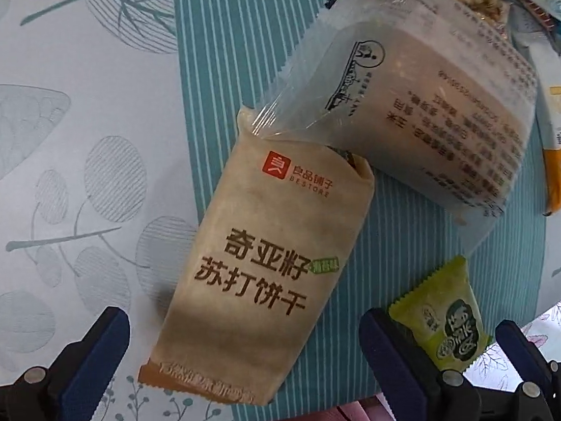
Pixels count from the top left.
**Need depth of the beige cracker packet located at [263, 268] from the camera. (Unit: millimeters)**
119

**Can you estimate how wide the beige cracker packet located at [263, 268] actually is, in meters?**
0.059

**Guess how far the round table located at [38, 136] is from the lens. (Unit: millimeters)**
120

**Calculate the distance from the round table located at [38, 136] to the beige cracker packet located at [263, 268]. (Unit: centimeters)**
11.8

